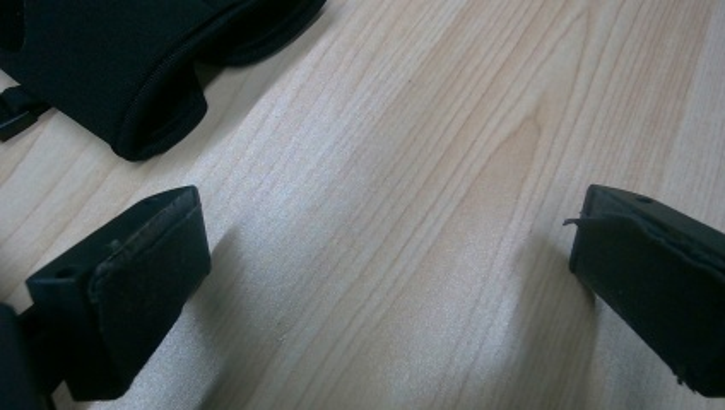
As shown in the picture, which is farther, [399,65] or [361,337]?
[399,65]

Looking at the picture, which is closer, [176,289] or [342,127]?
[176,289]

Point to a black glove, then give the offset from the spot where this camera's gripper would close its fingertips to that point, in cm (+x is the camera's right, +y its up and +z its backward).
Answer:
[129, 58], offset (-7.1, 4.0, 1.5)

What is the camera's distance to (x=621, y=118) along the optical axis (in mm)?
113

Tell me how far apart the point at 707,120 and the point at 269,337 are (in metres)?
0.142

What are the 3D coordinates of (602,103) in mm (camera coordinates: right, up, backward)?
(75, 32, -115)

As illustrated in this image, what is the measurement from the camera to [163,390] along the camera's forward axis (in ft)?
0.273

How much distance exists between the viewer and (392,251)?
0.317 feet

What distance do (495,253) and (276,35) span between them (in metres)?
0.095

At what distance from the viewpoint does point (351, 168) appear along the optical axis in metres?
0.106

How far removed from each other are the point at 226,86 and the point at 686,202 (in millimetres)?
139

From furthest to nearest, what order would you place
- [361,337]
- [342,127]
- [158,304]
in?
[342,127]
[361,337]
[158,304]

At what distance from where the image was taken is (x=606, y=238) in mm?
75

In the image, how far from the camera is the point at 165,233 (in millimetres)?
69

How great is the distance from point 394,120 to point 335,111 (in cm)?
1.8

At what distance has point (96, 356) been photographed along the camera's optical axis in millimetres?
54

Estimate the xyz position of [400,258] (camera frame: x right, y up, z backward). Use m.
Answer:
(0.010, -0.014, -0.096)

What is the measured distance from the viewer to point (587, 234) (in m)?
0.081
